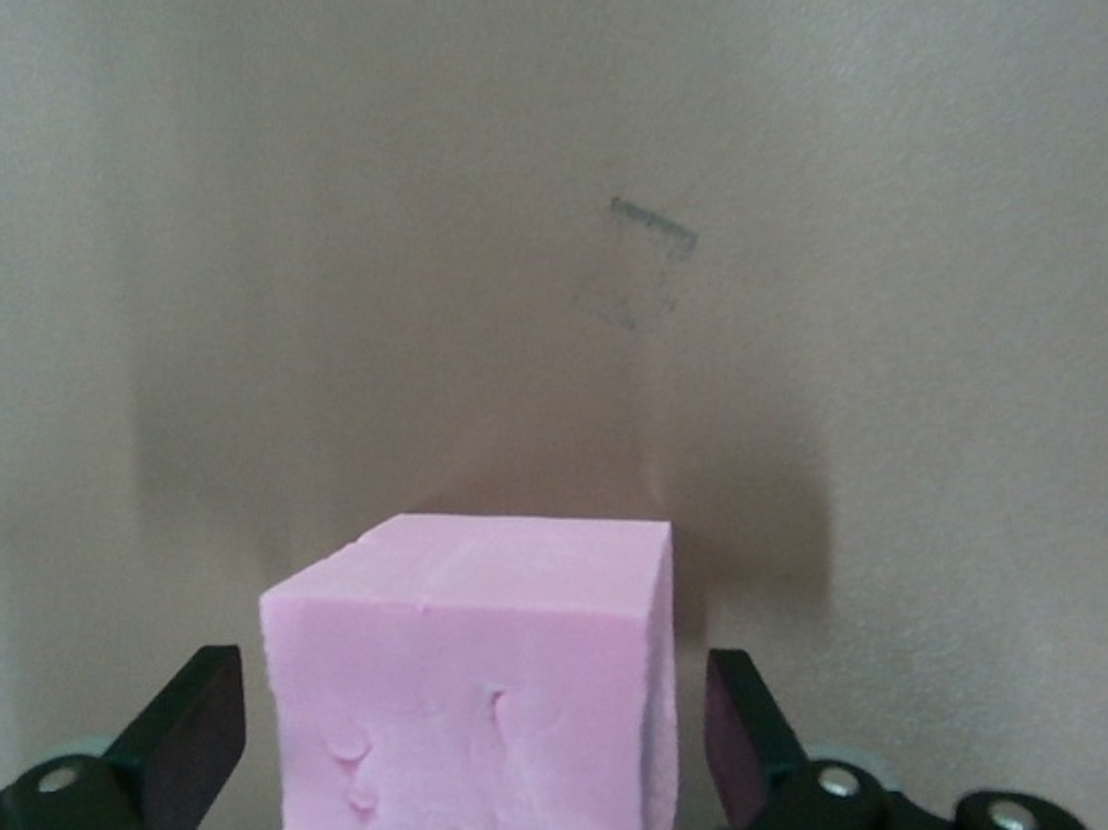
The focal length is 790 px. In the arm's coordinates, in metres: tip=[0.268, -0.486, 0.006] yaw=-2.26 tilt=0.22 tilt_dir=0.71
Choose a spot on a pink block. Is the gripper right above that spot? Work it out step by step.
Pink block: at (473, 666)
Where the gripper would land: (474, 693)
Gap right in the image ≈ 0.014 m
Gap up in the image ≈ 0.024 m
Image right, in the arm's axes = (cos(yaw), sin(yaw)) = (cos(-2.26), sin(-2.26)) = (-0.636, -0.772)
Image up, in the arm's axes = (-sin(yaw), cos(yaw)) = (0.772, -0.636)
Move = gap right × image right + gap up × image up = 0.014 × (-0.636, -0.772) + 0.024 × (0.772, -0.636) = (0.010, -0.026) m
New position = tip + move = (0.268, -0.486) + (0.010, -0.026) = (0.278, -0.512) m
Length of the move = √(0.010² + (-0.026)²) = 0.028 m
Lined up (within 0.02 m)? 0.028 ≥ 0.02, so no
